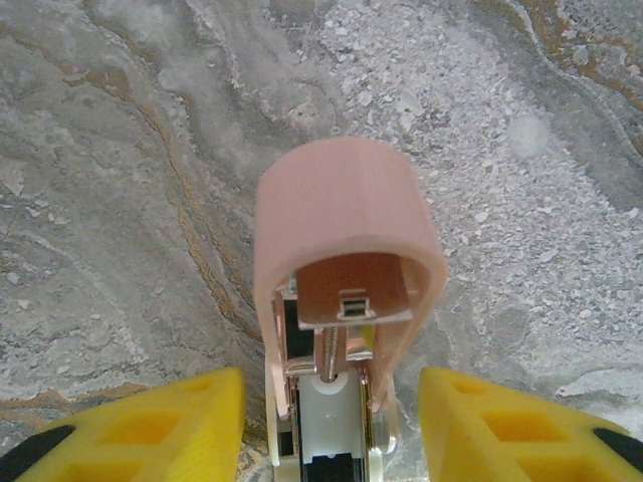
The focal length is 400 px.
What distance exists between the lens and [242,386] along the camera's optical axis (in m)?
0.091

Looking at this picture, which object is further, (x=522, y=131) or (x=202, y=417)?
(x=522, y=131)

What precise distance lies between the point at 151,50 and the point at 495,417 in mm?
114

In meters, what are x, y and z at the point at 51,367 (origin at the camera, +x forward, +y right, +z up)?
(0.098, -0.069, -0.032)

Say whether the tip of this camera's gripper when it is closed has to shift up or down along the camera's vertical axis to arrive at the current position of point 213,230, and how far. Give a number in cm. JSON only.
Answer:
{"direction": "up", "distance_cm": 3.8}

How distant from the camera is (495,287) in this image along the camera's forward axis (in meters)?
0.110

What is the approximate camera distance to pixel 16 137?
97 millimetres

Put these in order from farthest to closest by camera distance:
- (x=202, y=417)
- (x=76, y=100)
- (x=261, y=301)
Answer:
(x=76, y=100) > (x=202, y=417) > (x=261, y=301)

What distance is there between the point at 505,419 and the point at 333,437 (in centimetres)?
3.6

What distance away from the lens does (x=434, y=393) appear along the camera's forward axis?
80 millimetres

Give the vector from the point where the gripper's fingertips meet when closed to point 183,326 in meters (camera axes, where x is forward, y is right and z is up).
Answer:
(0.009, -0.038, 0.013)

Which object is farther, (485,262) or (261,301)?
(485,262)

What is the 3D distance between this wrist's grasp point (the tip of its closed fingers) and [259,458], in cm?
3.1

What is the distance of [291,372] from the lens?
79 mm

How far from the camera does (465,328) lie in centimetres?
10.9

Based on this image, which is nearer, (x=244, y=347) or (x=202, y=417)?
(x=202, y=417)

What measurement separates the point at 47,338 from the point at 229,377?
52mm

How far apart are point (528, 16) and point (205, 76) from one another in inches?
3.62

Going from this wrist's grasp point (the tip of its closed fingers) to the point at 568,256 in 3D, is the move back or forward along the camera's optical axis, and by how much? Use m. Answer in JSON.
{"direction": "forward", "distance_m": 0.019}

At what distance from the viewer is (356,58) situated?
10.6cm

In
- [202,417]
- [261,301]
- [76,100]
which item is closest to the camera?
[261,301]

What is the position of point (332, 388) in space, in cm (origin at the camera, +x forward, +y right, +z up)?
(8.3, 0.1, -3.1)

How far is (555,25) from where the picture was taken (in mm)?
112

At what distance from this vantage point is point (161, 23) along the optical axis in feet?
0.331

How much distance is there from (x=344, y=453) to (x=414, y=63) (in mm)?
100

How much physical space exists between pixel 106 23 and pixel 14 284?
0.230ft

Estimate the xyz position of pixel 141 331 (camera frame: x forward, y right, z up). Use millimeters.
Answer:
(101, -48, -23)
